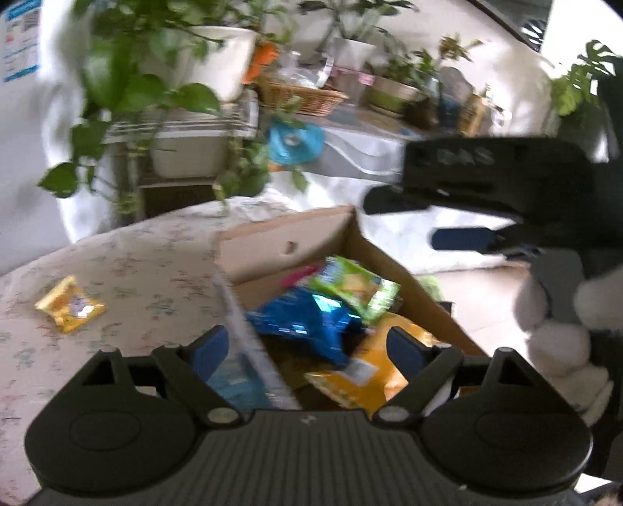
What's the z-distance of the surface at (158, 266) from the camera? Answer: 0.357 m
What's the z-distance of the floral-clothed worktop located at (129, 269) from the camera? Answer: 0.342 m
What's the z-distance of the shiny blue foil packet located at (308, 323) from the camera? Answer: 0.231 m
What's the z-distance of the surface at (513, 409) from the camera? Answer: 0.051 m
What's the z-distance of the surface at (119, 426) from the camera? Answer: 0.048 m
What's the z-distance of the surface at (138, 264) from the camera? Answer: 0.351 m
